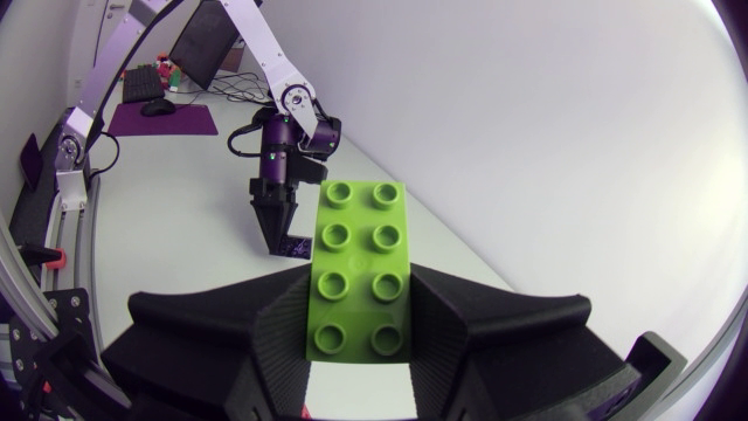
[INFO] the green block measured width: 3 cm
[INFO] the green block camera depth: 8 cm
